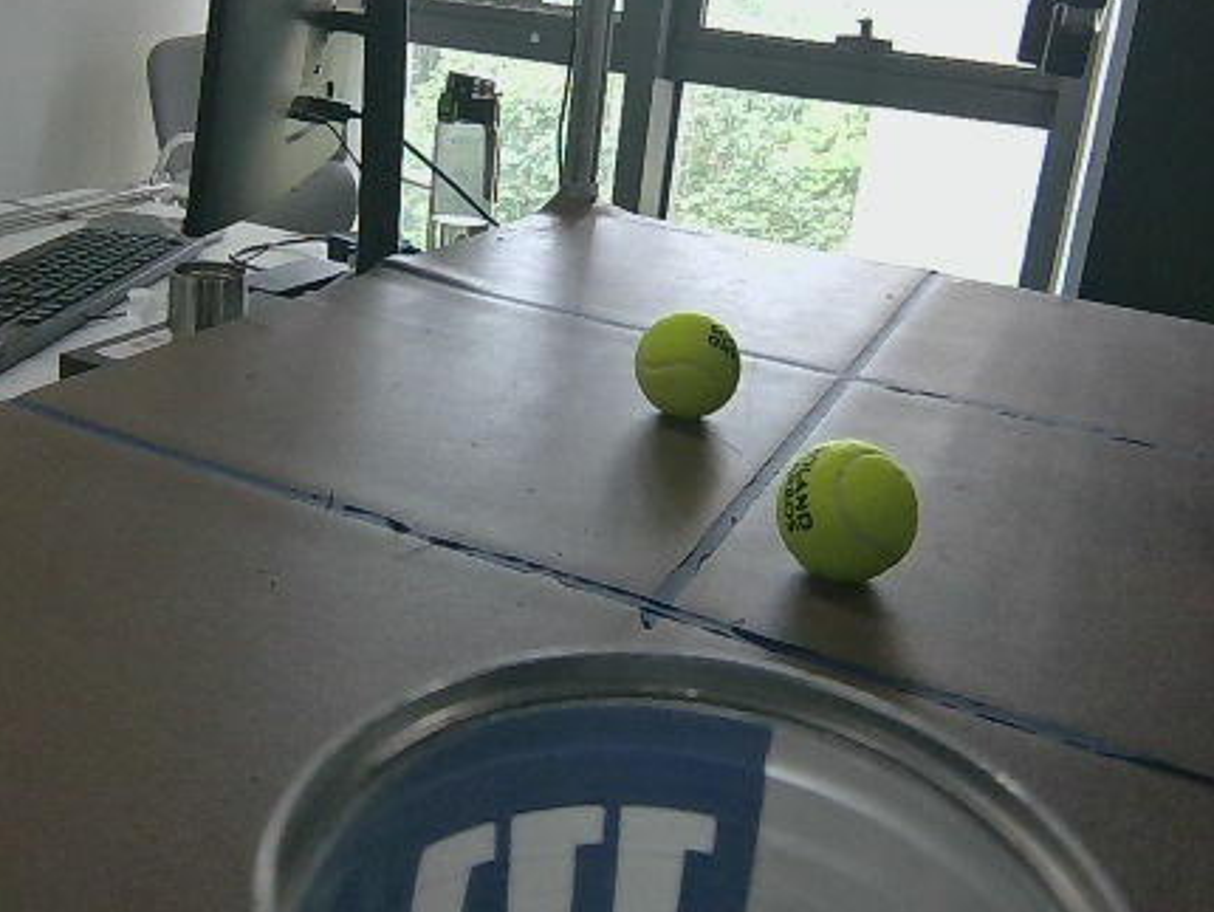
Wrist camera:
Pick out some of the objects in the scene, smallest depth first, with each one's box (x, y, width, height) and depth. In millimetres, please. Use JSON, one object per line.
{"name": "yellow tennis ball", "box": [776, 440, 142, 142], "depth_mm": 611}
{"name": "yellow tennis ball", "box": [635, 311, 105, 107], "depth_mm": 804}
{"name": "metal cup", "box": [167, 260, 81, 79], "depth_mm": 964}

